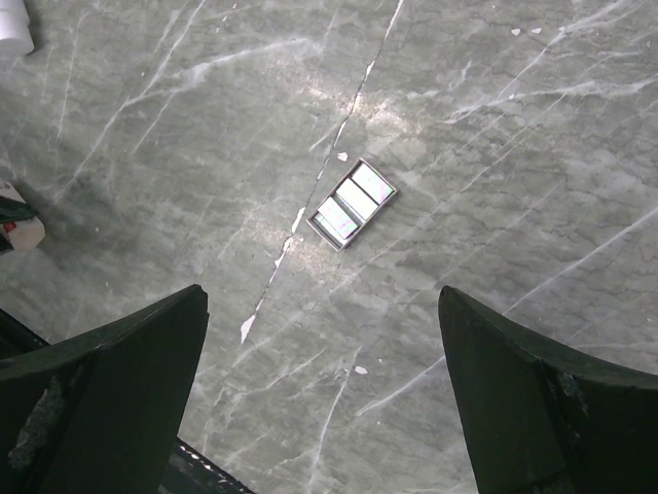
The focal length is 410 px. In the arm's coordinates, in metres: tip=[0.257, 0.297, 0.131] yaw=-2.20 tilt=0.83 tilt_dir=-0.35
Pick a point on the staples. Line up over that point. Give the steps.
Staples: pixel (354, 203)
Spot straight below the gripper: (383, 258)
Offset right in the image: about -0.017 m
Offset up in the image: about 0.035 m
Image right, in the arm's axes = (cos(yaw), sin(yaw)) = (cos(-2.20), sin(-2.20)) = (-0.589, -0.808)
Image up, in the arm's axes = (-sin(yaw), cos(yaw)) = (0.808, -0.589)
Move = offset right * image right + offset up * image up = -0.017 * (-0.589, -0.808) + 0.035 * (0.808, -0.589) = (0.038, -0.007) m
Goal = tip + move = (0.257, 0.297) + (0.038, -0.007) = (0.295, 0.290) m
Distance to move = sqrt(0.038^2 + (-0.007)^2) = 0.039 m
Lined up to begin with (within 0.02 m)? 0.039 >= 0.02, so no
